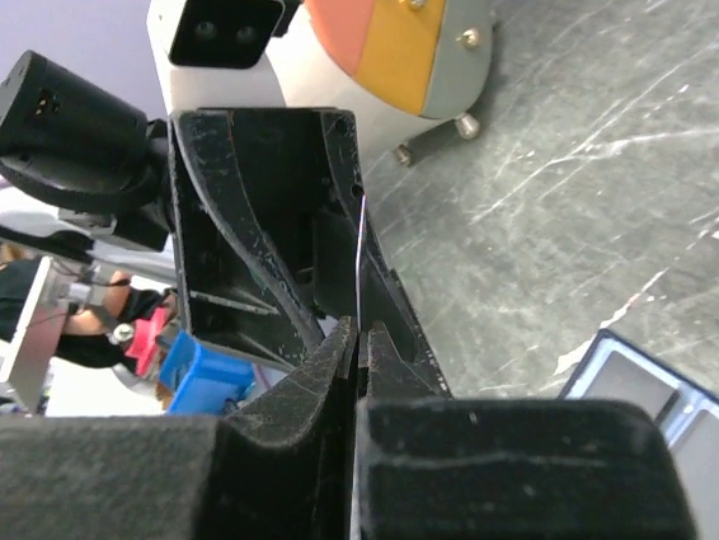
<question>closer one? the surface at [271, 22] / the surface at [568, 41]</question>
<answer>The surface at [271, 22] is nearer.</answer>
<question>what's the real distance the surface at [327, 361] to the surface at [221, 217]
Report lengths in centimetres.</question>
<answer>Roughly 11.3 centimeters.</answer>
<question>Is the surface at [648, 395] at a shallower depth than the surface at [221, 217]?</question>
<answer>no</answer>
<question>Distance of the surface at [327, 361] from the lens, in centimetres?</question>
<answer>Looks like 10.4 centimeters.</answer>
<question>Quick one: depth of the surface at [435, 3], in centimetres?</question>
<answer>Approximately 51.8 centimeters.</answer>
